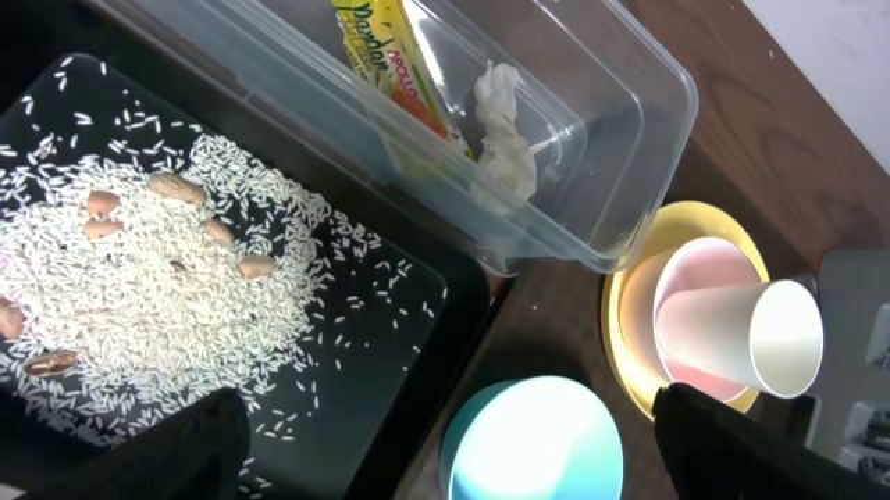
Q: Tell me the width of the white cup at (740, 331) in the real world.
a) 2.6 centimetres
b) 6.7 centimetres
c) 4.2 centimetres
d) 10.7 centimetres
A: b)
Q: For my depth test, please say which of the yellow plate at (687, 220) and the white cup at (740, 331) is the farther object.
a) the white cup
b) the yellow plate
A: b)
